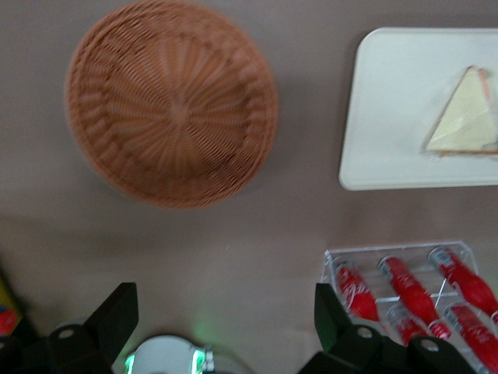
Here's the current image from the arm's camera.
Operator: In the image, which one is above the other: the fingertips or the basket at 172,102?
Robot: the basket at 172,102
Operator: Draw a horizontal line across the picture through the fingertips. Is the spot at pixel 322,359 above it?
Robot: nope
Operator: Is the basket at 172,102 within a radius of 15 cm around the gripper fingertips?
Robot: nope
